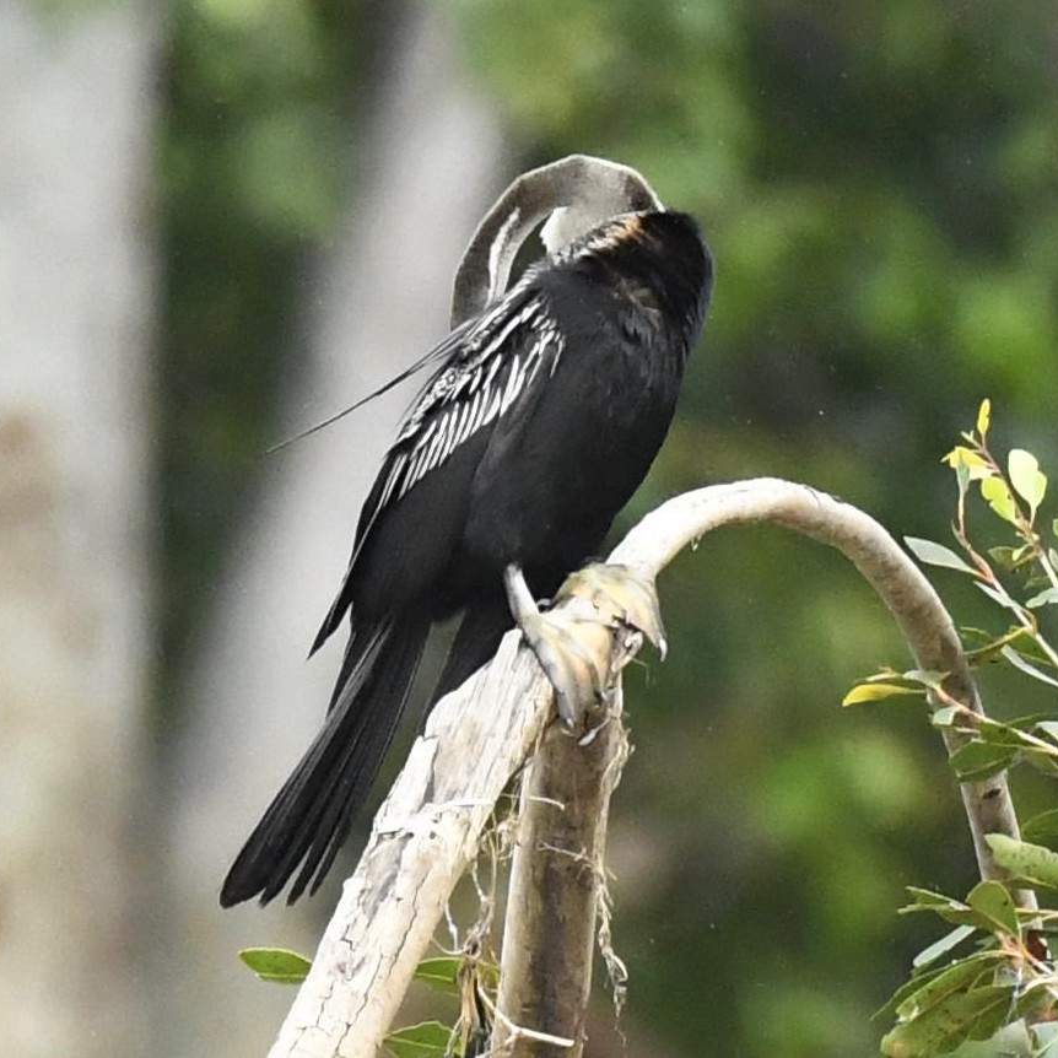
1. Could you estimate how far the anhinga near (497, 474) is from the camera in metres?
2.04
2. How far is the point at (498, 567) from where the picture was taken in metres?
2.05
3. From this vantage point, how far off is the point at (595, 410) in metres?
2.04
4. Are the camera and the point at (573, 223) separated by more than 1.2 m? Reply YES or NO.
YES.
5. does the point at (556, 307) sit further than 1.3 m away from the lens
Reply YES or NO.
YES.
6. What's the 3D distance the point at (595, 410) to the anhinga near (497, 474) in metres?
0.08
